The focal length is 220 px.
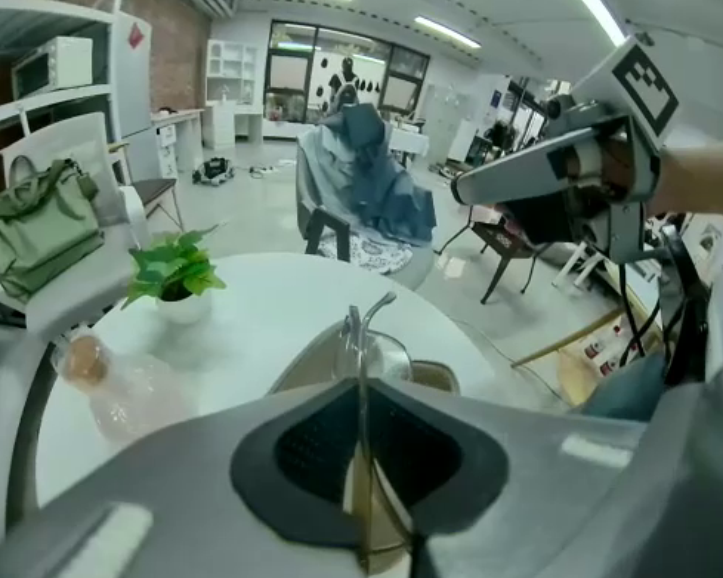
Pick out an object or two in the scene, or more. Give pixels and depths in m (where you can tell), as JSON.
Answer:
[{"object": "glasses", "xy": [385, 349]}, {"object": "case", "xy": [305, 362], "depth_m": 0.149}]

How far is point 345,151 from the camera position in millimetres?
672

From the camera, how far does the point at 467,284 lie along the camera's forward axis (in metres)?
1.507

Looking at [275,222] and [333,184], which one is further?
[275,222]

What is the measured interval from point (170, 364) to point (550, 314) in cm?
210.0

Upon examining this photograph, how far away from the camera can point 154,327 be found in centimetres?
19.1

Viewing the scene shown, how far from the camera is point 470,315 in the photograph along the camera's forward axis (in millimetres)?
1293

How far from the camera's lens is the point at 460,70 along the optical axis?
3046 mm

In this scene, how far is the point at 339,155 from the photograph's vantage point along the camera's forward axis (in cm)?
67.1

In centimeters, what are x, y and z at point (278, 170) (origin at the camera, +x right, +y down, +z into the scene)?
(-101.2, -143.2, 240.1)

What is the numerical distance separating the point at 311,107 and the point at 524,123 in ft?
16.382

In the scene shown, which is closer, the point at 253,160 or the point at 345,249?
the point at 345,249

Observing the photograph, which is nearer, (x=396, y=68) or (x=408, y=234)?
(x=408, y=234)

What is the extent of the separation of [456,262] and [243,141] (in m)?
4.188

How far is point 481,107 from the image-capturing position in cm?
363.2

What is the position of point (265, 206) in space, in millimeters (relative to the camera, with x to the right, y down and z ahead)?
(-823, -699, 1735)

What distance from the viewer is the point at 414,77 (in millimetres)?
3136

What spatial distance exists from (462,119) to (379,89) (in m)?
1.924
